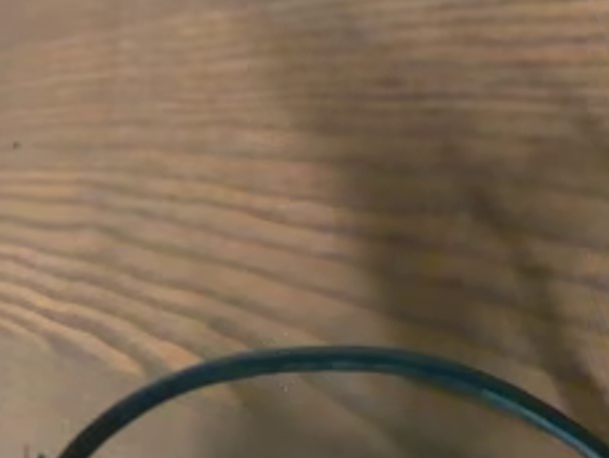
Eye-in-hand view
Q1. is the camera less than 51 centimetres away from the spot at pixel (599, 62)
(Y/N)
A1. Y

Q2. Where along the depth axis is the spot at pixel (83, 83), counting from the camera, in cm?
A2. approx. 39.9 centimetres

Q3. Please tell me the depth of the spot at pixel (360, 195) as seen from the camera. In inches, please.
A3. approx. 10.5 inches

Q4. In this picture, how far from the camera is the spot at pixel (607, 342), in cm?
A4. approx. 20.2 centimetres

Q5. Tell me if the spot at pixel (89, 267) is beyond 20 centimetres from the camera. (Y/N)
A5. Y

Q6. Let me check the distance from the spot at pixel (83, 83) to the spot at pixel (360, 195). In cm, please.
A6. approx. 18.4 centimetres

